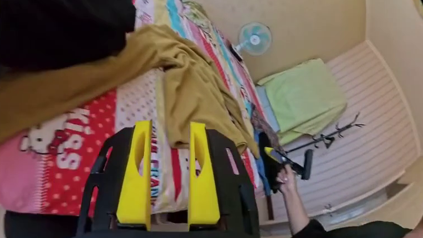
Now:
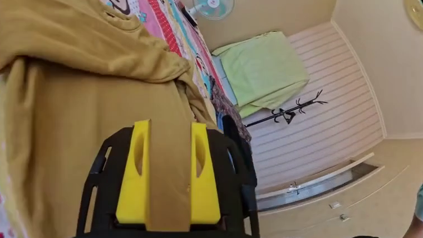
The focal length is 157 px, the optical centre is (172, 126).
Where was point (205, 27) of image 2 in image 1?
[249, 62]
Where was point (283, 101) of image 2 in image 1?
[323, 127]
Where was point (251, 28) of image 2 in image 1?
[291, 57]
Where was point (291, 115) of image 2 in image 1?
[331, 140]
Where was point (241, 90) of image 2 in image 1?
[283, 117]
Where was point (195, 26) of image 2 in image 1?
[240, 61]
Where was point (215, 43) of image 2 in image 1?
[259, 74]
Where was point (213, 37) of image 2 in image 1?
[257, 70]
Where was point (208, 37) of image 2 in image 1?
[253, 69]
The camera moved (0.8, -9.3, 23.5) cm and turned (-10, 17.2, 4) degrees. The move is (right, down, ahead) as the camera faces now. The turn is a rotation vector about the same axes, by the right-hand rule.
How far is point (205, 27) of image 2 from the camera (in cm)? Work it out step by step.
Same point in image 1: (249, 62)
Lens distortion: too large to triangulate
Estimated depth ≈ 149.9 cm
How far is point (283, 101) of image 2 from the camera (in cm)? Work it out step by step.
Same point in image 1: (323, 127)
Lens distortion: too large to triangulate
Estimated depth ≈ 165.8 cm
